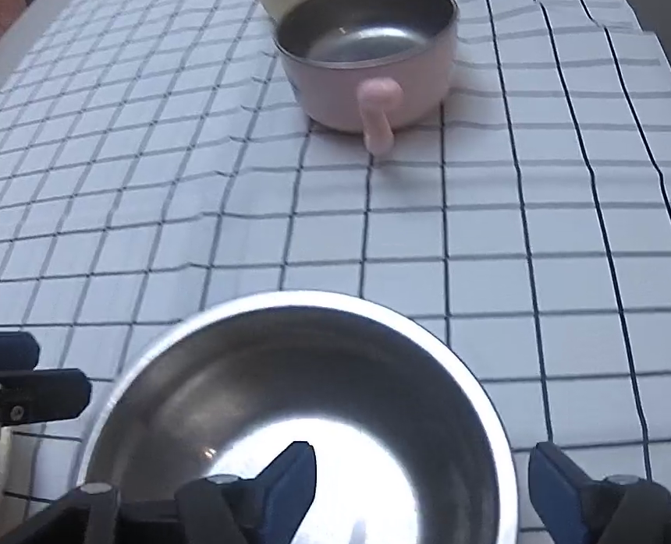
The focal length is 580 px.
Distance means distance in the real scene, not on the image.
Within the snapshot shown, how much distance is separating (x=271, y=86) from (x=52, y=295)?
239 mm

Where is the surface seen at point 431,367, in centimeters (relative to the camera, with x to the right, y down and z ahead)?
(3.9, 4.0, 23.7)

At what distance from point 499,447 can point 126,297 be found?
255 millimetres

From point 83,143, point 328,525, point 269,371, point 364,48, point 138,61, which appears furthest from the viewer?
point 138,61

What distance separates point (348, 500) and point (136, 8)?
62.3 cm

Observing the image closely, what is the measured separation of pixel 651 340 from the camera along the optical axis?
0.901ft

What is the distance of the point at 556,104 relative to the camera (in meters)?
0.40

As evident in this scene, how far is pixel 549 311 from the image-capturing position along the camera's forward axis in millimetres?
298

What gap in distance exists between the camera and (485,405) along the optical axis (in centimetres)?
21.8

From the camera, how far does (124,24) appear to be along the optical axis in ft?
2.00

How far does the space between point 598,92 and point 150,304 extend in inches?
13.97

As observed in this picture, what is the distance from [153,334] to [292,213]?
116 mm

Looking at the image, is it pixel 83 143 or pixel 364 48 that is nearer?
pixel 364 48

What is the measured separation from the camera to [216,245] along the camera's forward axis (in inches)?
14.57

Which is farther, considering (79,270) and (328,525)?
(79,270)

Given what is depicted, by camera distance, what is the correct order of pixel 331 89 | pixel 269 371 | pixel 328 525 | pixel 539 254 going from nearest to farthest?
1. pixel 328 525
2. pixel 269 371
3. pixel 539 254
4. pixel 331 89

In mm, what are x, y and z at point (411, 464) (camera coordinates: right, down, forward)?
(34, 89, 258)

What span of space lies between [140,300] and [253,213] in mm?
93

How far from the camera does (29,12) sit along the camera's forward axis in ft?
2.43

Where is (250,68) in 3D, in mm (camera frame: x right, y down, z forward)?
(-79, -179, 489)

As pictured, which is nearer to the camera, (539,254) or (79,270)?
(539,254)

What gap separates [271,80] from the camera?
0.47 metres

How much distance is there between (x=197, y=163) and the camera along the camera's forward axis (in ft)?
1.39
